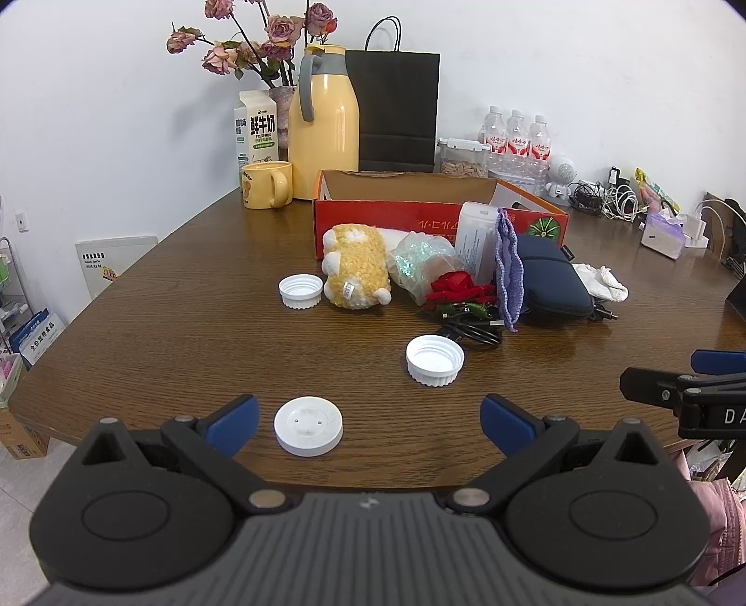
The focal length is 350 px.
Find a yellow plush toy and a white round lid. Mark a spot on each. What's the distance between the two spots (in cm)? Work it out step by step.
Yellow plush toy: at (353, 264), depth ≈ 28.3 cm
White round lid: at (307, 423), depth ≈ 19.2 cm
Gap in the image plane ≈ 10.6 cm
Depth gap = 28.3 − 19.2 = 9.1 cm
Distance = √(gap in the image plane² + depth gap²) = √(10.6² + 9.1²) = 14.0 cm
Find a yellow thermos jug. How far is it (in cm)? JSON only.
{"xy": [325, 114], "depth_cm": 54.8}
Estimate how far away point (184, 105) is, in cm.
73.0
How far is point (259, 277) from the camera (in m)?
0.362
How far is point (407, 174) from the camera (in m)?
0.561
